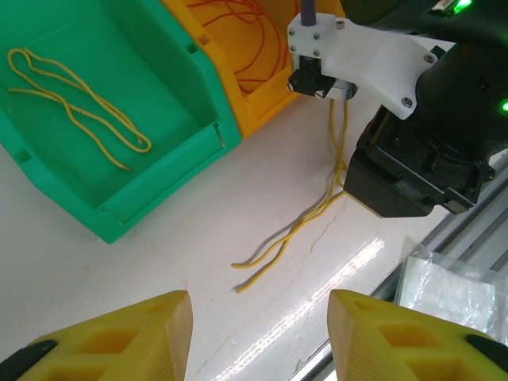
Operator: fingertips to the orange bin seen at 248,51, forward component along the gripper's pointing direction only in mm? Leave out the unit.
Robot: 243
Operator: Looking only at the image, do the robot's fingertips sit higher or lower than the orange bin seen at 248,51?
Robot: lower
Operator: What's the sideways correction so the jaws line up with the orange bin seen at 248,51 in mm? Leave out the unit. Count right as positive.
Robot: -9
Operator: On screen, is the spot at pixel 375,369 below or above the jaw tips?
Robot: below
